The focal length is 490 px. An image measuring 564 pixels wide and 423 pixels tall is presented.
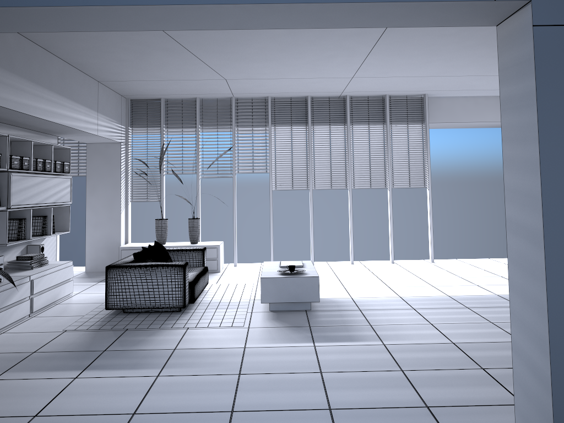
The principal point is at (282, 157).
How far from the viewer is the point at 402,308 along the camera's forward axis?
5468 mm

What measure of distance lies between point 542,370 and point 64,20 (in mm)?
2830

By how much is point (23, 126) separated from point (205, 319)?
345 cm

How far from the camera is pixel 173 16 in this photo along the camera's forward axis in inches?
94.2

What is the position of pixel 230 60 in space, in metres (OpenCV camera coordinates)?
(-0.68, -1.27, 6.38)

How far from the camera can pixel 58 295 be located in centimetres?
602

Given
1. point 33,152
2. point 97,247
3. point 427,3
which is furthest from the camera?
point 97,247

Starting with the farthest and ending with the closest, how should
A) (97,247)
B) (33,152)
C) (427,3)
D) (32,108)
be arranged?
(97,247) > (33,152) > (32,108) > (427,3)

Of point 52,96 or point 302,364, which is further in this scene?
point 52,96

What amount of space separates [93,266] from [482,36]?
699 centimetres

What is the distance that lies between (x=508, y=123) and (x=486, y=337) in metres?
2.64

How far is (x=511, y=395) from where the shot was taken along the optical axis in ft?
10.3

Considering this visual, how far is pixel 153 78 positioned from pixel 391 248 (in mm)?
4996

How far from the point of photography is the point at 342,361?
12.6ft

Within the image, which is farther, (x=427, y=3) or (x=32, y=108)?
(x=32, y=108)

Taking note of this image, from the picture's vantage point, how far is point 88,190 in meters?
8.42

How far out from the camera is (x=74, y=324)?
5.03 metres

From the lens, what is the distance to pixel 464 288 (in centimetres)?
643

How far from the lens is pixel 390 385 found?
131 inches

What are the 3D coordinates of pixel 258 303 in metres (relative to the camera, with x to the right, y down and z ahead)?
(-0.28, 1.75, 5.83)

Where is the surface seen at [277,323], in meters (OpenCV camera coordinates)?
(-0.05, 1.69, 4.95)

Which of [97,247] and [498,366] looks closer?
[498,366]

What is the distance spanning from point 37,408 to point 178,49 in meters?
4.00
